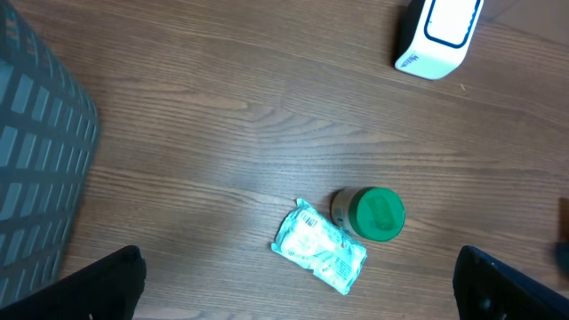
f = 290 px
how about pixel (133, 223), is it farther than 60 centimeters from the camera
No.
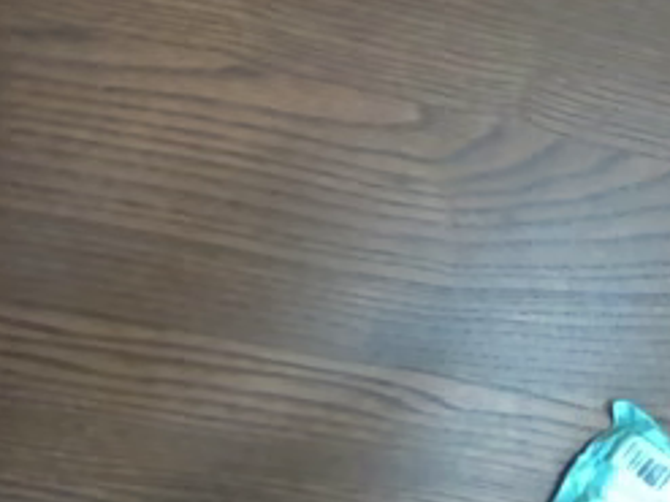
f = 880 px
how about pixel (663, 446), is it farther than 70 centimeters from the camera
No.
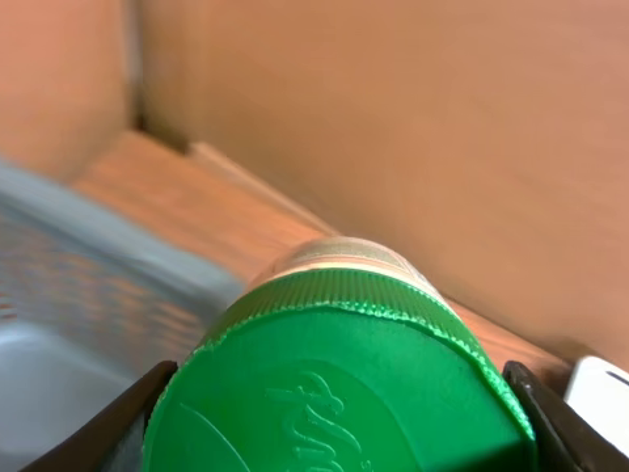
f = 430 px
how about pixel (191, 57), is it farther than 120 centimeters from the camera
No.
